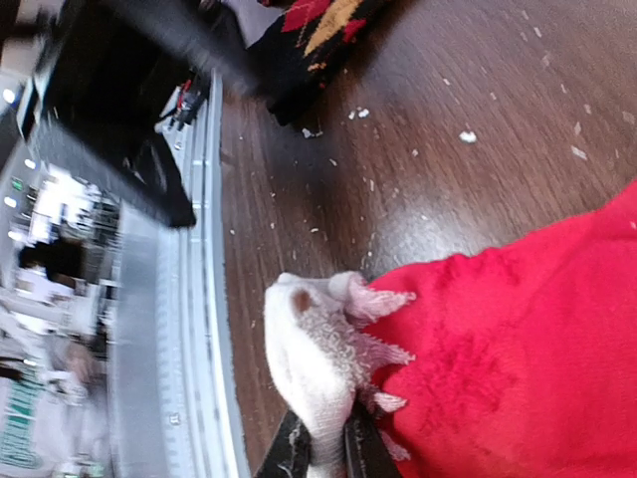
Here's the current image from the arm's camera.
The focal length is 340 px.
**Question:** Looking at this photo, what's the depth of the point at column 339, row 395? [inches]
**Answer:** 2.9 inches

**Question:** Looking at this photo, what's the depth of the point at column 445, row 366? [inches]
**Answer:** 2.7 inches

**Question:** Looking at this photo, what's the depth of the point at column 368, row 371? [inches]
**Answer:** 3.0 inches

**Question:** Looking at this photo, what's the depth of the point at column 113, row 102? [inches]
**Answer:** 4.7 inches

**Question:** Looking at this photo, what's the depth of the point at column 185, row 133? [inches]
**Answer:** 13.7 inches

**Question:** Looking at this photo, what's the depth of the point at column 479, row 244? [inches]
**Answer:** 3.3 inches

